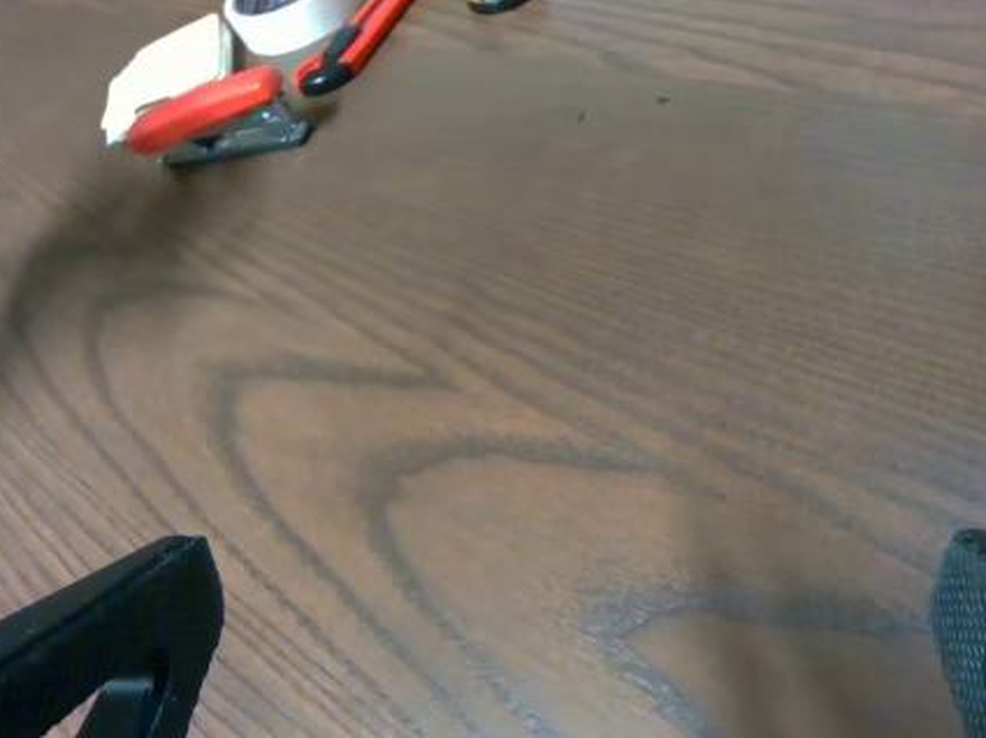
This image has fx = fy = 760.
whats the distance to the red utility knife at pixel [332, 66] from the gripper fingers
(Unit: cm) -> 39.9 cm
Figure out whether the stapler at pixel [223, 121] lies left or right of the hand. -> left
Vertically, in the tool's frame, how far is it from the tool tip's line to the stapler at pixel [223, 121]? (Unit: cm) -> up: 0.1 cm
